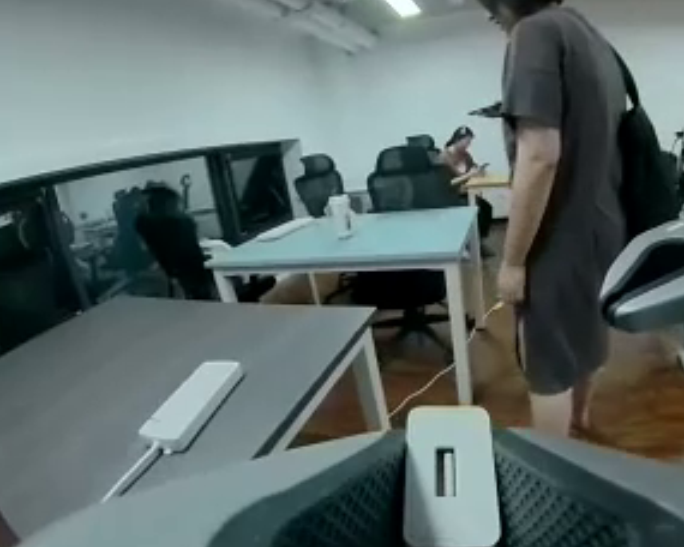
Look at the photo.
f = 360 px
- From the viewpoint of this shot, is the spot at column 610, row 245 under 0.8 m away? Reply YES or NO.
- YES.
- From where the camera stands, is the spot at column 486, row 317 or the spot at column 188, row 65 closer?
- The spot at column 486, row 317.
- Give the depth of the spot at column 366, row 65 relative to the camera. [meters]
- 3.89 m.
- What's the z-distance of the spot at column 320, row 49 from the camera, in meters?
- 4.03 m.
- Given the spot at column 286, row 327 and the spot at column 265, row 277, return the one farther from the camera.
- The spot at column 265, row 277.
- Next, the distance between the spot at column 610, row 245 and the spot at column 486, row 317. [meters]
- 1.60 m.
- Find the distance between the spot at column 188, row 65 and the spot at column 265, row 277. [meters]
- 1.74 m.
